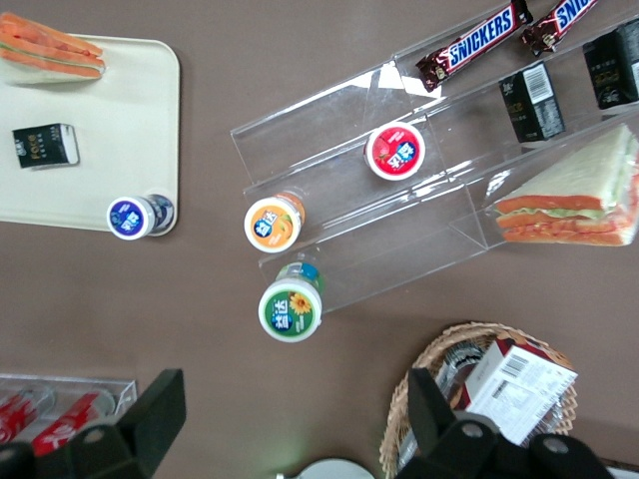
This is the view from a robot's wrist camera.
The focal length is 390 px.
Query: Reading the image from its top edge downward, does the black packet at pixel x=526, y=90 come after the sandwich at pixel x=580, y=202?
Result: no
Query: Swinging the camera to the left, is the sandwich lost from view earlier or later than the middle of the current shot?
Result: earlier
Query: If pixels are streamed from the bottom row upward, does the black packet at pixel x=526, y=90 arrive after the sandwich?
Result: yes
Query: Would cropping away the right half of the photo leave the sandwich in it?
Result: no
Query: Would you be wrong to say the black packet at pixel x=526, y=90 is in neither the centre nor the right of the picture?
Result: yes
